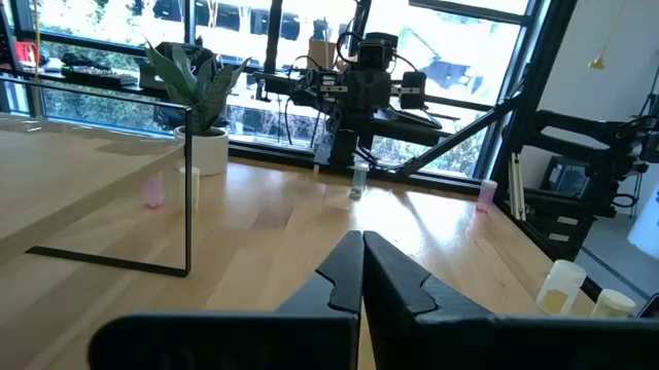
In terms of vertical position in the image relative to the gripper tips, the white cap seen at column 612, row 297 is further down.
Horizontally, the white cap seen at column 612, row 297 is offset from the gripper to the right.
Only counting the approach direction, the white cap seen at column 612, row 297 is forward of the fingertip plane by 18.4 cm.
